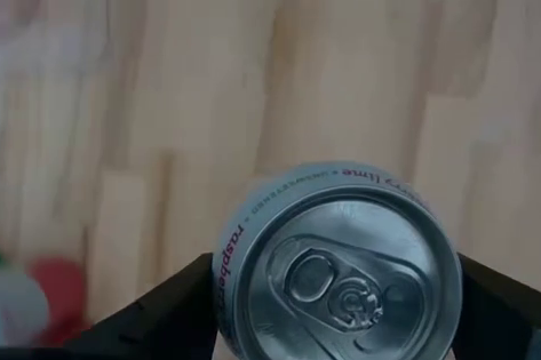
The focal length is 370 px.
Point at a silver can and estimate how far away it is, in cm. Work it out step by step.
Position in the image: (336, 266)
Edges: (236, 354), (436, 221)
Span in the image = sqrt((436 - 236)**2 + (354 - 221)**2) = 240 px
Physical span ~ 6.0 cm
Distance from the camera = focal length * physical span / span in the image = 370 * 6.0 / 240 = 9.2 cm
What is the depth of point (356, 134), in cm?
32.4
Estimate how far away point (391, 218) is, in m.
0.096
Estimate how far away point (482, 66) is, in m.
0.320
